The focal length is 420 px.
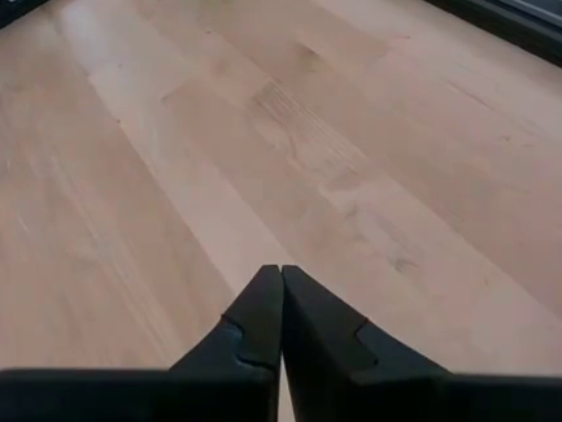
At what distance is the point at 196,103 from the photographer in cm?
39.1

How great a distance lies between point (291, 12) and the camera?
1.423ft

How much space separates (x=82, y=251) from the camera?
325 mm

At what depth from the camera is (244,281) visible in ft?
0.955

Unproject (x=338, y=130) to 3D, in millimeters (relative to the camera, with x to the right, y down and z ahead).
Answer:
(45, -65, 344)

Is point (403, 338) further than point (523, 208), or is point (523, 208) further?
point (523, 208)

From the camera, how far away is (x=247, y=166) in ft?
1.120

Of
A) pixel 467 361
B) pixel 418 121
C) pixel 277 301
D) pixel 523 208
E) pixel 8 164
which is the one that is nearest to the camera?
pixel 277 301

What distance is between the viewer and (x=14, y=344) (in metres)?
0.293

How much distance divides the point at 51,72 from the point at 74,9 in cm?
11.9

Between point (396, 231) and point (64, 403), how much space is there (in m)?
0.276

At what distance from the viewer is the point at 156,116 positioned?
391mm

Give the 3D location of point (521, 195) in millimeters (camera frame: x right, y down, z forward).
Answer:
(158, -10, 291)

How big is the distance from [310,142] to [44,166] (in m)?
0.254

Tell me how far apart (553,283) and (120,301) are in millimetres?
280

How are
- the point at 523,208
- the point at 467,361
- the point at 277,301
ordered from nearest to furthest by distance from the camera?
the point at 277,301 < the point at 467,361 < the point at 523,208

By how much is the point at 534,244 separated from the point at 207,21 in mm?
377

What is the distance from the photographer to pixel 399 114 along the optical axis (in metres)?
0.342

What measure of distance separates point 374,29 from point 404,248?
22.5 centimetres

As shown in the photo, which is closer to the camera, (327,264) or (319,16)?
(327,264)

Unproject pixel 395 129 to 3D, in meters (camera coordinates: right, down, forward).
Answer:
(0.088, -0.064, 0.335)

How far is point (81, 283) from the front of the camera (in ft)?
1.019

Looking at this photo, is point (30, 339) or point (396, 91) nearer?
point (30, 339)
